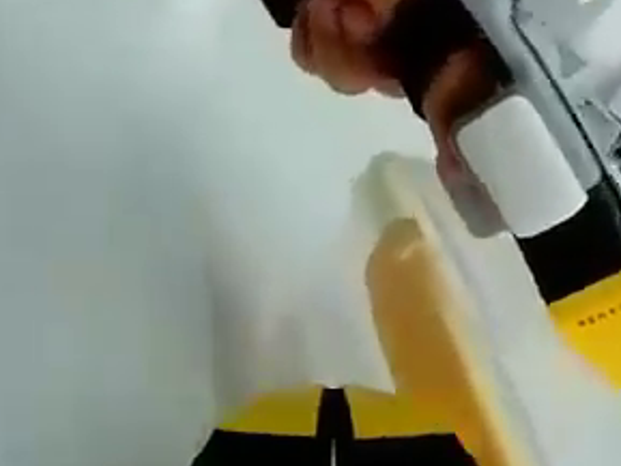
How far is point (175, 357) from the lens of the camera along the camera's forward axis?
0.500 feet

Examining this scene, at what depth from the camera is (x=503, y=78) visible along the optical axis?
90 mm

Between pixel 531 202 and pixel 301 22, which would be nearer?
pixel 531 202

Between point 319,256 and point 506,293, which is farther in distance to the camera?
point 506,293

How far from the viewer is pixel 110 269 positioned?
164 millimetres

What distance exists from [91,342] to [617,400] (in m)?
0.31

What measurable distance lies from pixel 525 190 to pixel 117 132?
0.20 metres

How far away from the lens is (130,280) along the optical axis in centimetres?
16.5

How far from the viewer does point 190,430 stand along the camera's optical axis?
5.34 inches

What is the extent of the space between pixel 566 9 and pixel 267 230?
16.2 centimetres

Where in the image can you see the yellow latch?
(428,344)

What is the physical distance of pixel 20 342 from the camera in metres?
0.13

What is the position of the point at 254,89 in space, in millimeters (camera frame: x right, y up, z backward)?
(-41, 104, -315)

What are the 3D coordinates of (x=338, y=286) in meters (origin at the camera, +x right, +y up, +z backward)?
(0.013, -0.026, -0.214)

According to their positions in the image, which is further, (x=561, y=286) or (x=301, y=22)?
(x=301, y=22)

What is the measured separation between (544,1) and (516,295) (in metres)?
0.21

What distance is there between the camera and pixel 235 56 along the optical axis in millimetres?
342

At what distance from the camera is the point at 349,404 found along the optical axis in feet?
0.33
